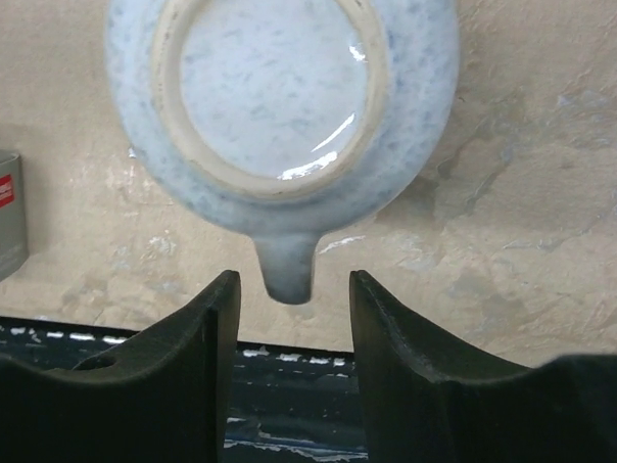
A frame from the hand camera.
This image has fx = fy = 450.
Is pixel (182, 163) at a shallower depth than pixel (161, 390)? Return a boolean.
false
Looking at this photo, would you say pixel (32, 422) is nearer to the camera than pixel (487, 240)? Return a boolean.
true
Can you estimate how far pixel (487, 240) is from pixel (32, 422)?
about 19.7 cm
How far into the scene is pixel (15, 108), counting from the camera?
about 18.8 cm
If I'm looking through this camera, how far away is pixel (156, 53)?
about 9.5 cm
